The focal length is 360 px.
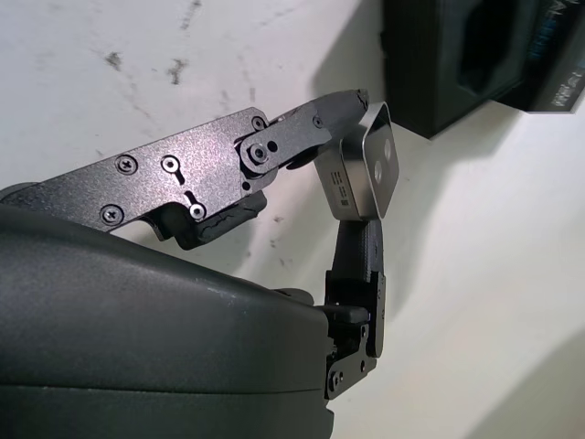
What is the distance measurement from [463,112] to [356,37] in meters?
0.079

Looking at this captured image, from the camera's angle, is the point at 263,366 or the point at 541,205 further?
the point at 541,205

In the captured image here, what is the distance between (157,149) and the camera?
78 millimetres

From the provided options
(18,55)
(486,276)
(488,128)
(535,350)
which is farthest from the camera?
(535,350)

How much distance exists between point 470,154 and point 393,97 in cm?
15.6

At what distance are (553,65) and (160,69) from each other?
0.871ft

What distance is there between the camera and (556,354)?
2.819 feet

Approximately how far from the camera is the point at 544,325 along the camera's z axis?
818mm

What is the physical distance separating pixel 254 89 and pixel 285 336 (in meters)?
0.131

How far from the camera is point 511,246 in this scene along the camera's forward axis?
570mm

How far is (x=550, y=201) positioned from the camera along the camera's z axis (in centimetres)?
56.7

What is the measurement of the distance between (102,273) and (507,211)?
0.526 metres

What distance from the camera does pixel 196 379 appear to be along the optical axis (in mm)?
62

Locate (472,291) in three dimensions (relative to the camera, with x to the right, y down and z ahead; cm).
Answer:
(27.7, 11.4, 57.5)

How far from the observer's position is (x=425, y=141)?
0.281m

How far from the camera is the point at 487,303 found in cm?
66.5

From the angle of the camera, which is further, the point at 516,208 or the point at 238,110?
the point at 516,208

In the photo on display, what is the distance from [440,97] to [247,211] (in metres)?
0.147

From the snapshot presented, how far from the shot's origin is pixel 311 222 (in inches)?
10.06

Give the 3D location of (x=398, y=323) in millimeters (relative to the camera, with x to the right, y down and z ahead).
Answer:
(126, 132, 462)

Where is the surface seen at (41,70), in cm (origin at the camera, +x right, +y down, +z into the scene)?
(-9.1, -5.3, 12.5)

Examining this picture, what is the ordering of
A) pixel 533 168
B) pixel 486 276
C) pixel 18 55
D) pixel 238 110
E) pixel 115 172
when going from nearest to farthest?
1. pixel 115 172
2. pixel 18 55
3. pixel 238 110
4. pixel 533 168
5. pixel 486 276

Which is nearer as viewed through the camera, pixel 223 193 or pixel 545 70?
pixel 223 193
